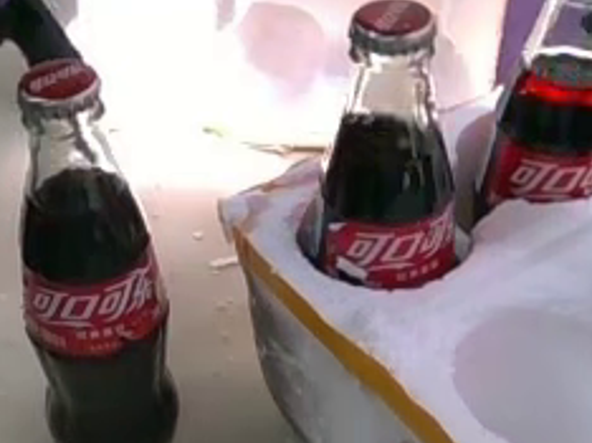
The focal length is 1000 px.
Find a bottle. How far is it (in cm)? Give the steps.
Pixel: (97, 297)
Edges: (23, 279), (153, 258)
Size in pixels = sqrt((153 - 23)^2 + (279 - 258)^2) = 132 px
Physical size: about 4.7 cm
Distance = focal length * physical size / size in pixels = 1000 * 4.7 / 132 = 35.6 cm
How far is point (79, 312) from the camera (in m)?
0.357
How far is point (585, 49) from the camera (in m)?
0.362
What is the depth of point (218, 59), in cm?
54.6
